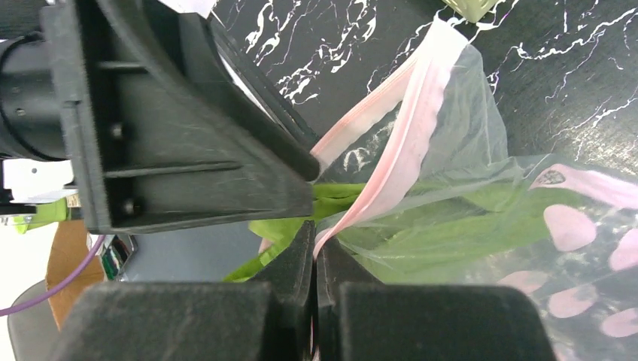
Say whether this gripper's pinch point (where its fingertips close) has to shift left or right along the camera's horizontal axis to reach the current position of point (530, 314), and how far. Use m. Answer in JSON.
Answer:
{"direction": "right", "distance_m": 0.023}

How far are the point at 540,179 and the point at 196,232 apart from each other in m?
0.498

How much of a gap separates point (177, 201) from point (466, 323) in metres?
0.125

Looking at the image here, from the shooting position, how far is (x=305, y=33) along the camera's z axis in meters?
0.428

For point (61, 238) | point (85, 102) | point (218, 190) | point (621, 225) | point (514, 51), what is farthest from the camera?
point (61, 238)

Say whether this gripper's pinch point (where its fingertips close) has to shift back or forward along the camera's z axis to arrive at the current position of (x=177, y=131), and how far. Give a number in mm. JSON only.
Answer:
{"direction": "back", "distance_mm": 23}

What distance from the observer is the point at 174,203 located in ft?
0.440

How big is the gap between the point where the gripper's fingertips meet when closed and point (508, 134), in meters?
0.238

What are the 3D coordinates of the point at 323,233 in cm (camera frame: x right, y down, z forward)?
(0.1, 1.9, 12.7)

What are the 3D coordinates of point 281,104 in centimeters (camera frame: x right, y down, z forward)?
(-5.2, -11.0, 45.2)

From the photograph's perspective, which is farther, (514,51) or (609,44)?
(514,51)

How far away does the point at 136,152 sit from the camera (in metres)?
0.127

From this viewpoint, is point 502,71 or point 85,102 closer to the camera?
point 85,102

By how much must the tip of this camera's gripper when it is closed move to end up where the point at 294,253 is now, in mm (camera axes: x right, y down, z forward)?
(-6, 3, -45)

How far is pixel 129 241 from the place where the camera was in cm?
67.1

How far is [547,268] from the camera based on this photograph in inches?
11.05

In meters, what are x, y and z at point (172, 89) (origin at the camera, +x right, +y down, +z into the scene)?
(-0.053, -0.034, 0.116)

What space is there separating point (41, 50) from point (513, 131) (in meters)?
0.335

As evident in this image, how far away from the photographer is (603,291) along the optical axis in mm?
260

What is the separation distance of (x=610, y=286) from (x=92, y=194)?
352 millimetres

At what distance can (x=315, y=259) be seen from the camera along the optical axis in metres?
0.100

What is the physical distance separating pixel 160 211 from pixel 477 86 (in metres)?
0.296

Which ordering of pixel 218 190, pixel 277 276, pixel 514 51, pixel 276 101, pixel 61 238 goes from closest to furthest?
pixel 277 276, pixel 218 190, pixel 514 51, pixel 276 101, pixel 61 238

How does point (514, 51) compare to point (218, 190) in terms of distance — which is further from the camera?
point (514, 51)

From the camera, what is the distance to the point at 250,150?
130 millimetres

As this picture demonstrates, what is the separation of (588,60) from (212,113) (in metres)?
0.305

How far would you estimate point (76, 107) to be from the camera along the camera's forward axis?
0.111 meters
